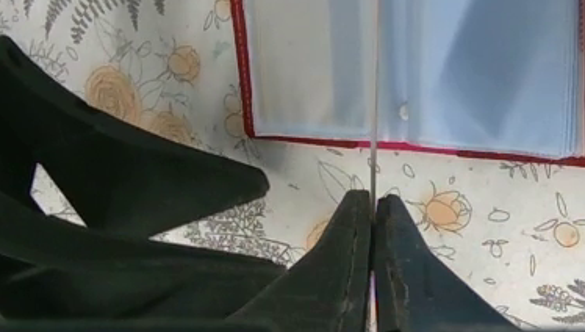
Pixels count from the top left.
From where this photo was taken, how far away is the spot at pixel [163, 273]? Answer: 0.234m
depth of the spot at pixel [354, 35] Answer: 0.261m
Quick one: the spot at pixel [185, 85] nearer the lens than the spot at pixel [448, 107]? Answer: no
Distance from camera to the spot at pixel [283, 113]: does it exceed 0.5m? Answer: no
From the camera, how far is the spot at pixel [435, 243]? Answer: 0.270m
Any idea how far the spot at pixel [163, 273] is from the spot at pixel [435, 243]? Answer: 0.106m
